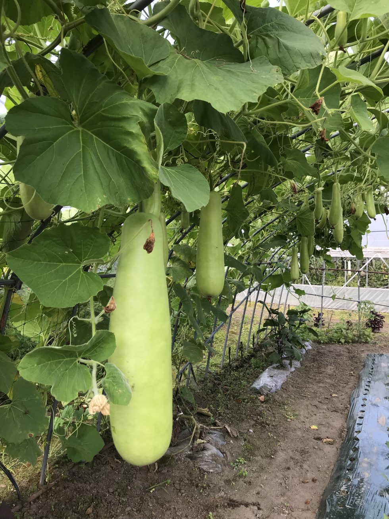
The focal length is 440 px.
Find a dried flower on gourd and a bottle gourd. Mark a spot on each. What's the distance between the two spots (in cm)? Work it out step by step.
Dried flower on gourd: at (150, 242), depth ≈ 81.6 cm
Bottle gourd: at (141, 343), depth ≈ 80.2 cm
Offset in the image plane ≈ 18.6 cm
Depth offset = 81.6 - 80.2 = 1.4 cm
Distance = √(offset in the image plane² + depth offset²) = √(18.6² + 1.4²) = 18.7 cm
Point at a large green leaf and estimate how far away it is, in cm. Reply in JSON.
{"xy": [85, 140], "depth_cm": 83.3}
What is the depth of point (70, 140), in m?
0.82
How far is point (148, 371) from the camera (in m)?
0.80
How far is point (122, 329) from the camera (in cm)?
80.6
